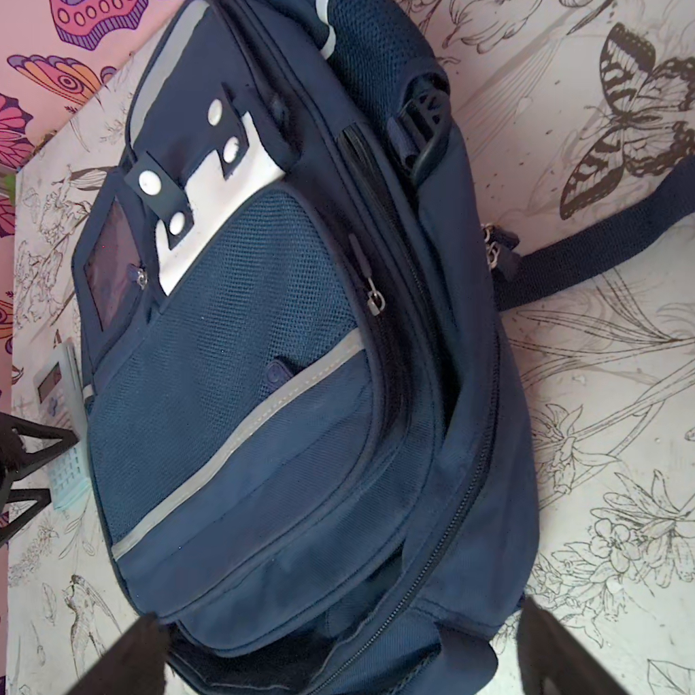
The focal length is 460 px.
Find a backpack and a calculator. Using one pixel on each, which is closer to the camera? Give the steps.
Backpack: pixel (313, 448), depth ≈ 20.6 cm
Calculator: pixel (60, 377), depth ≈ 54.6 cm
Compare the depths: 20.6 < 54.6
Answer: backpack
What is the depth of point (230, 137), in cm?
27.2
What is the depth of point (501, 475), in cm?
19.2
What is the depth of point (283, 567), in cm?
22.8
